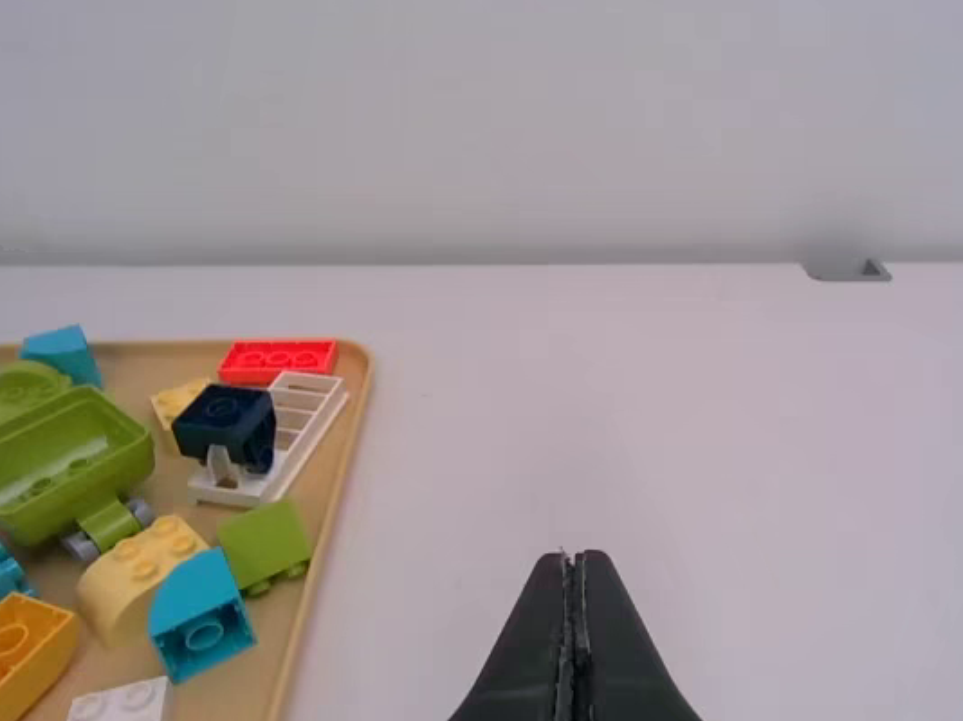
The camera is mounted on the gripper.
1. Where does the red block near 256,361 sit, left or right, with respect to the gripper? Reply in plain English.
In this image, the red block near 256,361 sits on the gripper's left.
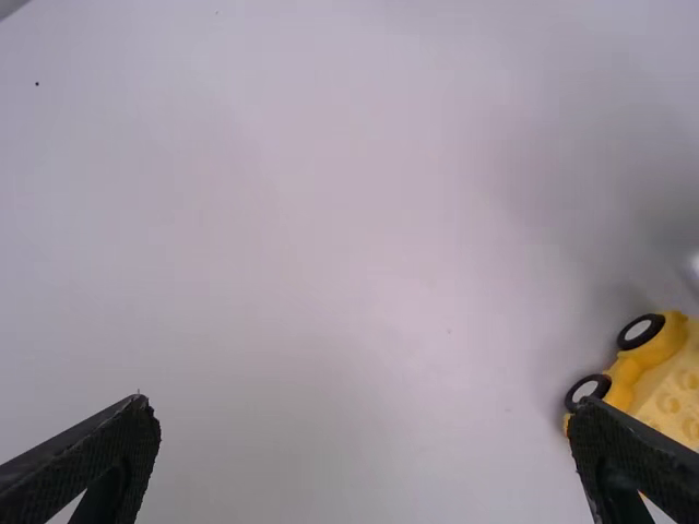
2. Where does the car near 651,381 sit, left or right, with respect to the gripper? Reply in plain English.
In this image, the car near 651,381 sits on the gripper's right.
